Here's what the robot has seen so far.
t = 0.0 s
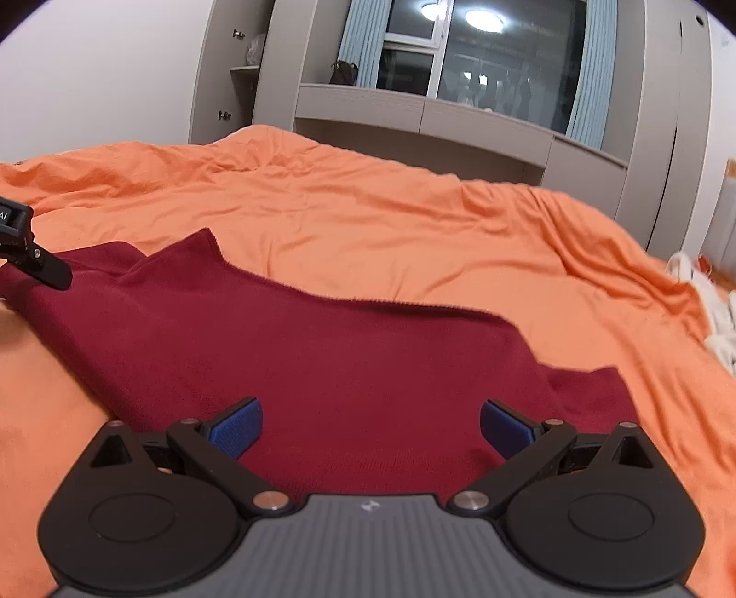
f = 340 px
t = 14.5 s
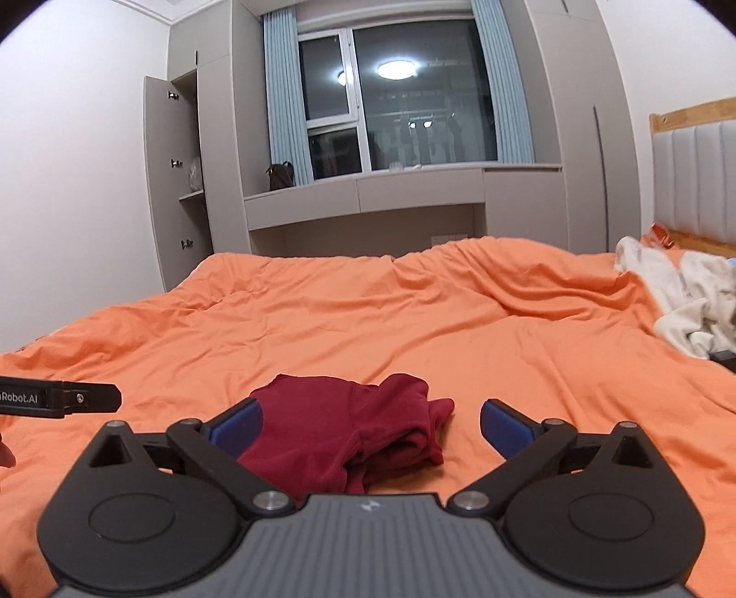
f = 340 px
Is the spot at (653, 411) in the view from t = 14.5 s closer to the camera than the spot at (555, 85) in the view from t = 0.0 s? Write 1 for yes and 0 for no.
1
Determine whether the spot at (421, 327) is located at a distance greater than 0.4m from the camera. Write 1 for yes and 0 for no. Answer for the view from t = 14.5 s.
1
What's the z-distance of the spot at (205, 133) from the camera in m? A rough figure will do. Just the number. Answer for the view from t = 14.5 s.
1.8
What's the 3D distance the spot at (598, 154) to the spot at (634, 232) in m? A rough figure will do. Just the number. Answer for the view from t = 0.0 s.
0.5
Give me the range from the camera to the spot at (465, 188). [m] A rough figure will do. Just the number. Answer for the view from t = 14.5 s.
1.7
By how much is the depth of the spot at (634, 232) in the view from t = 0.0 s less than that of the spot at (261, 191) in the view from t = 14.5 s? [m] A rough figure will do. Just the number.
0.6
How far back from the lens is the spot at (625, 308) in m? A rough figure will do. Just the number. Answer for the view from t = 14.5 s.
0.7
